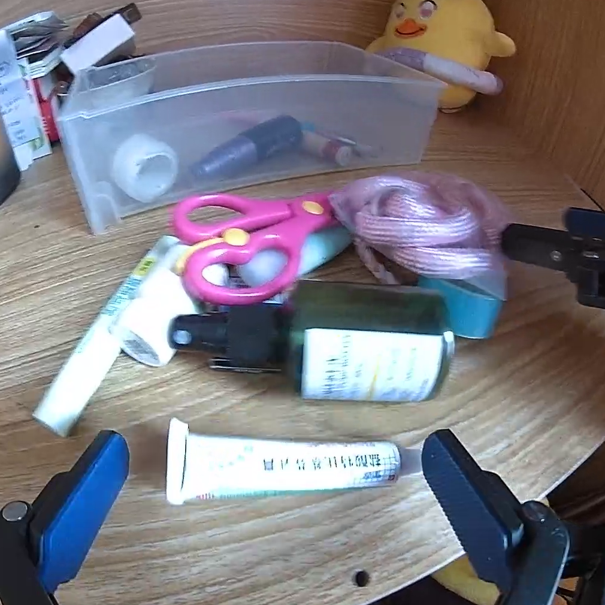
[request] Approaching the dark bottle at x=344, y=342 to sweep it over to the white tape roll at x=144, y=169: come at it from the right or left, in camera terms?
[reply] right
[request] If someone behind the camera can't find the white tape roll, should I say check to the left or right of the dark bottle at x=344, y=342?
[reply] left
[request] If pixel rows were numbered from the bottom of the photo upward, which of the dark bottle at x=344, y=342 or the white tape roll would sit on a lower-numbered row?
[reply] the dark bottle
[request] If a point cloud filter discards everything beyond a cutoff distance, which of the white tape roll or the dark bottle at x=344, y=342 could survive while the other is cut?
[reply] the dark bottle
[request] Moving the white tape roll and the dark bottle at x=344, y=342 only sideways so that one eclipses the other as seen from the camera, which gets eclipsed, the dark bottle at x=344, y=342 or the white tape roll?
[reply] the white tape roll
